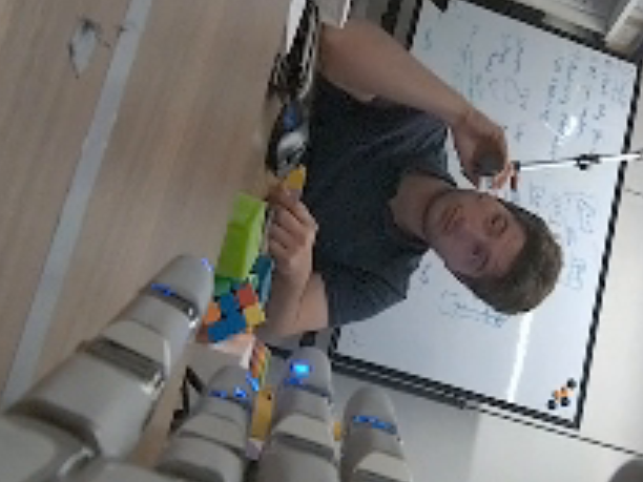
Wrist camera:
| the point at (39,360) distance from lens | 0.257 m |
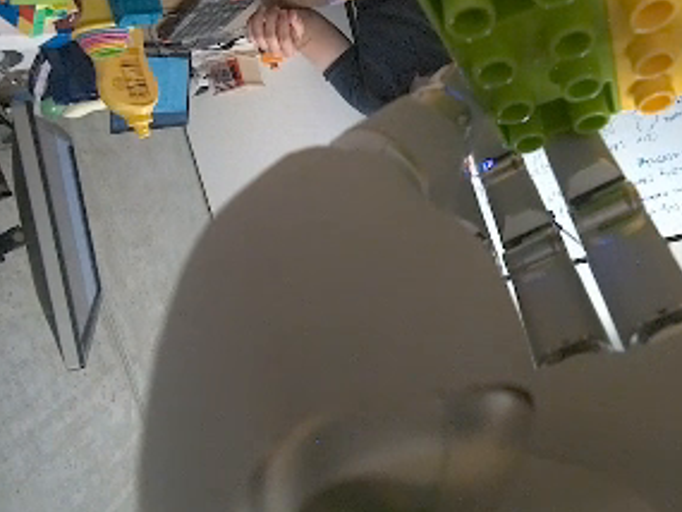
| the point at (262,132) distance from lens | 2.324 m |
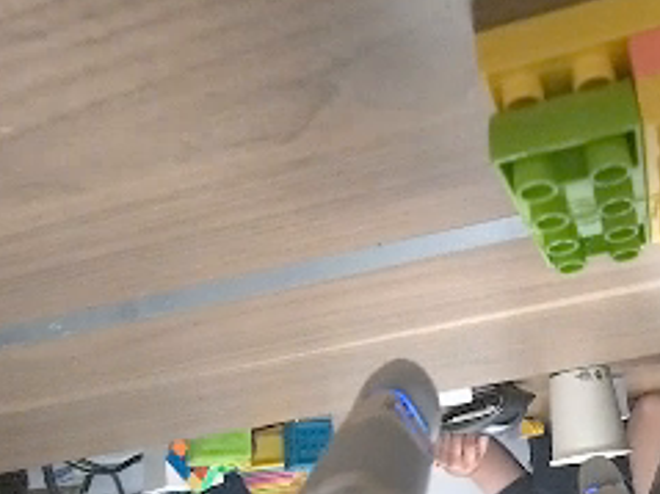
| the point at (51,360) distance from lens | 0.345 m |
